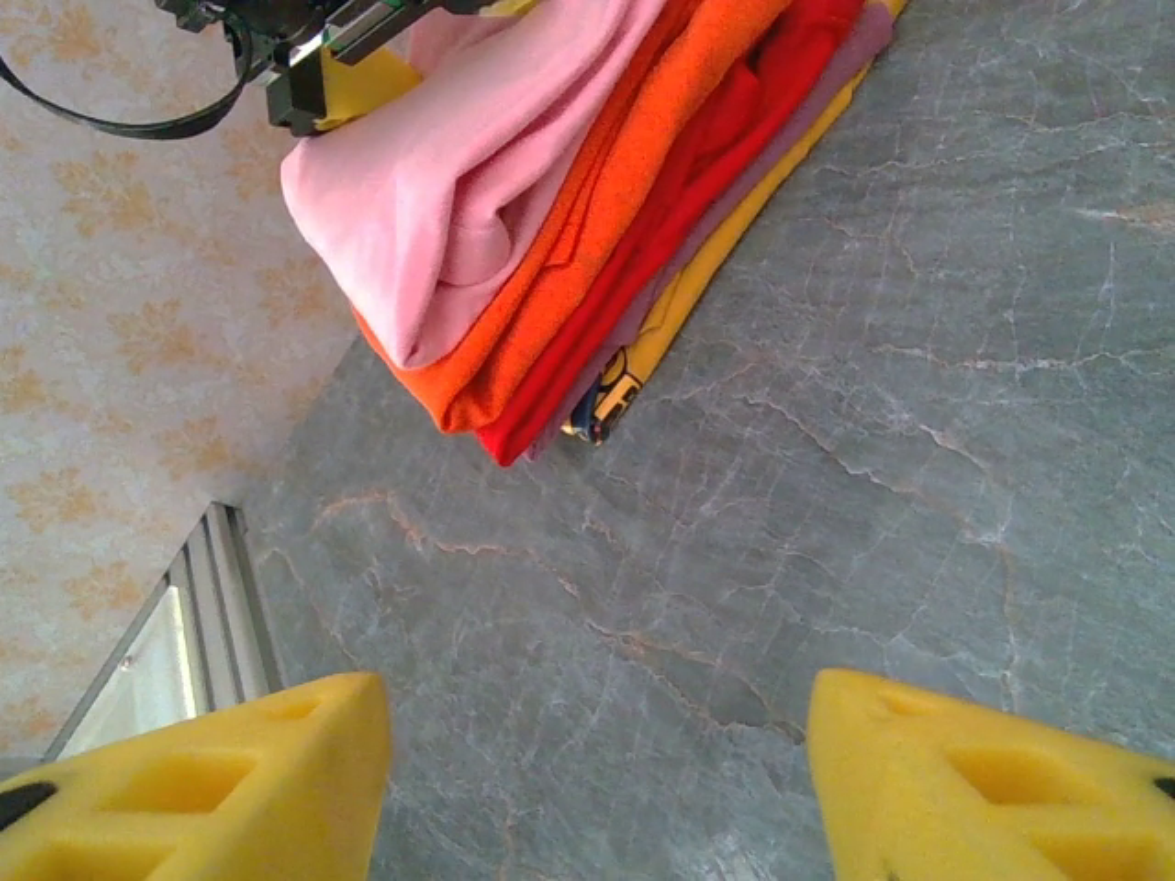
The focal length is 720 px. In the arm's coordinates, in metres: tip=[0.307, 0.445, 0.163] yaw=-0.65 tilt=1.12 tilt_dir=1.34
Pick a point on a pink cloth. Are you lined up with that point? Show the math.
Pink cloth: pixel (423, 200)
Where the gripper would land if lowered vertically: (938, 768)
Gap right in the image ≈ -0.090 m
Gap up in the image ≈ 0.169 m
Image right, in the arm's axes = (cos(yaw), sin(yaw)) = (cos(-0.65), sin(-0.65)) = (0.796, -0.605)
Image up, in the arm's axes = (-sin(yaw), cos(yaw)) = (0.605, 0.796)
Move = gap right · image right + gap up · image up = -0.090 · (0.796, -0.605) + 0.169 · (0.605, 0.796) = (0.031, 0.189) m
New position = tip + move = (0.307, 0.445) + (0.031, 0.189) = (0.338, 0.634) m
Distance to move = √(0.031² + 0.189²) = 0.192 m
Lined up (within 0.02 m)? 0.192 ≥ 0.02, so no
